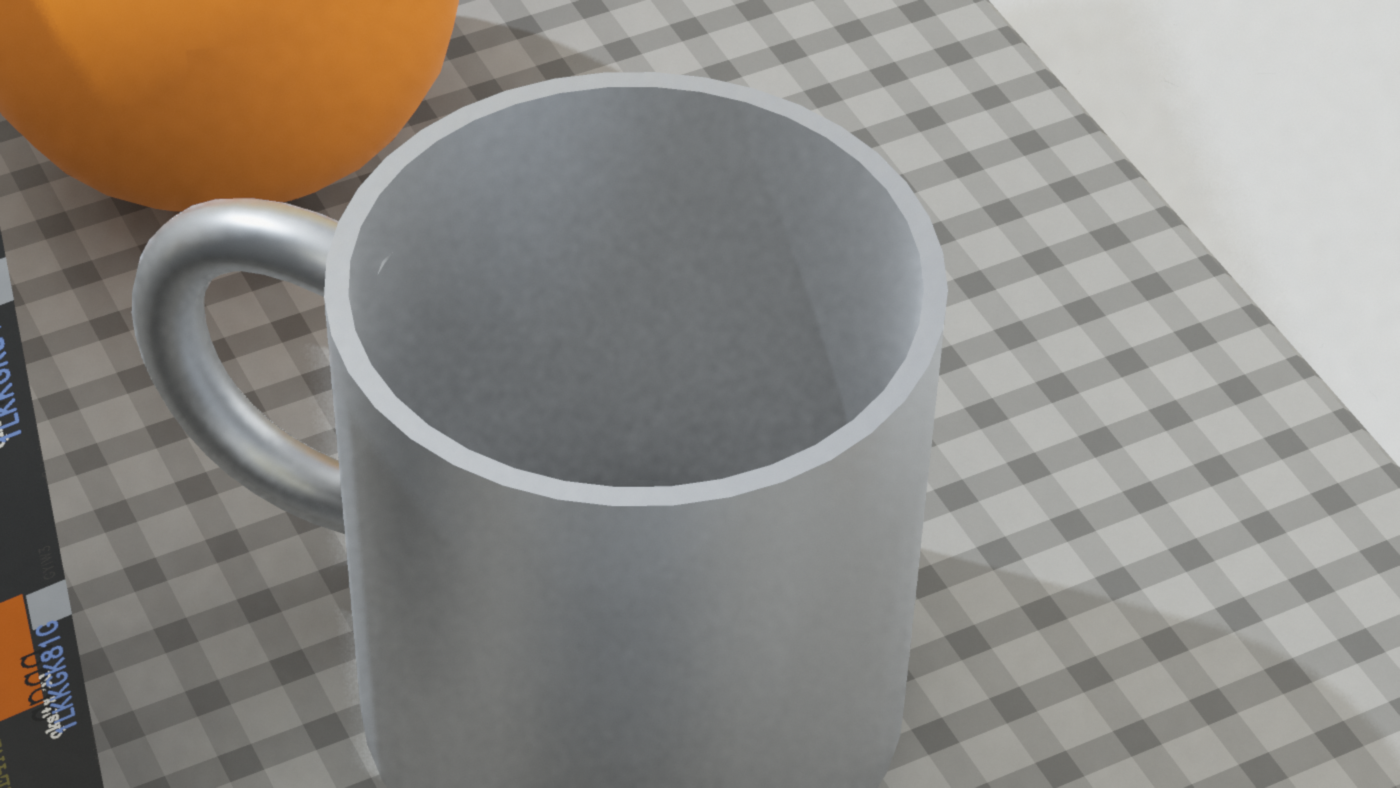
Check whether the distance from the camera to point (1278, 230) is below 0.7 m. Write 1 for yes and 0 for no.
0
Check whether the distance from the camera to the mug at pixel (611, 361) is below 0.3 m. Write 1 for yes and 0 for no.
0
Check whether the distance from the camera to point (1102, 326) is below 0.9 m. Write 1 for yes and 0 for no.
1
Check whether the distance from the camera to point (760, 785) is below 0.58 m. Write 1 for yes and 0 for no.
1
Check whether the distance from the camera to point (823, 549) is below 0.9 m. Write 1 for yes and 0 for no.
1
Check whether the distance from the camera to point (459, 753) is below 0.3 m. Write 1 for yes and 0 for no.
0
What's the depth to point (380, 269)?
It's roughly 0.425 m from the lens.
